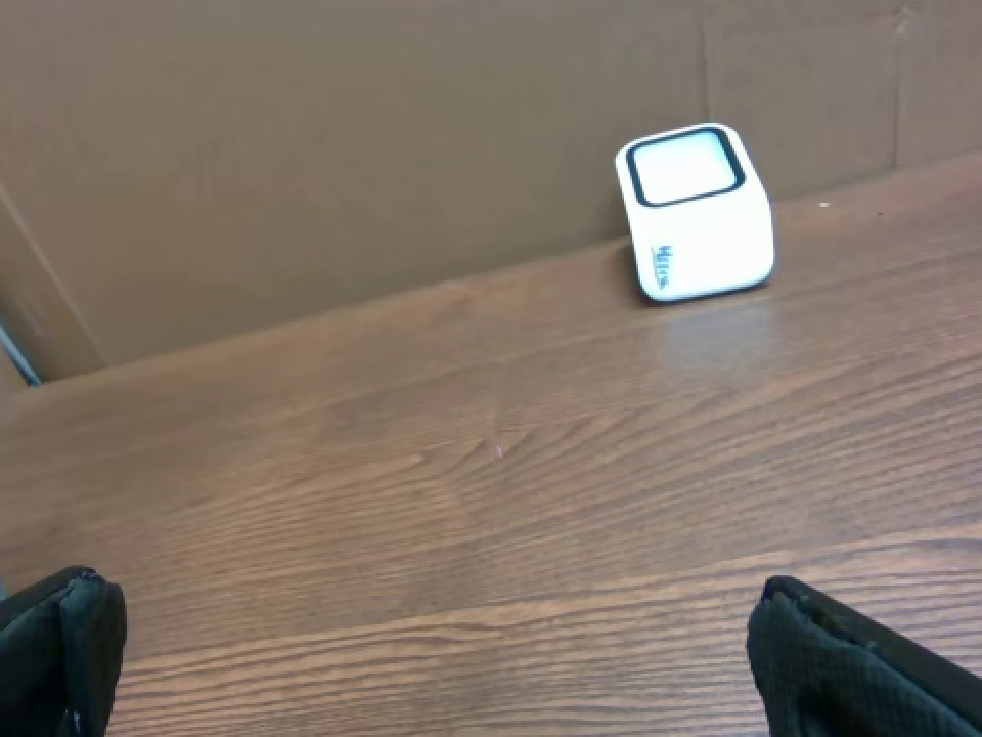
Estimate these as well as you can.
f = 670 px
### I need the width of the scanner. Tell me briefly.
Best guess: 9.1 cm.

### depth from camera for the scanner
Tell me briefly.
Close to 44.5 cm.

